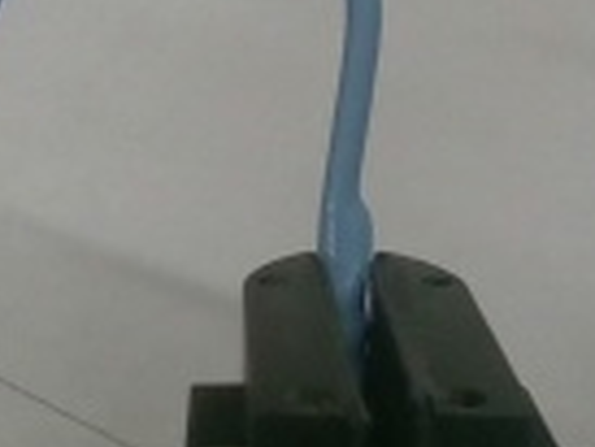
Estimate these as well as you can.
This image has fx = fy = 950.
- distance camera pixel x=458, y=180
- 19.0cm
- Find the depth of pixel x=592, y=362.
- 16.9cm
- So how far away from us is pixel x=314, y=175 in this picture?
- 19.4cm
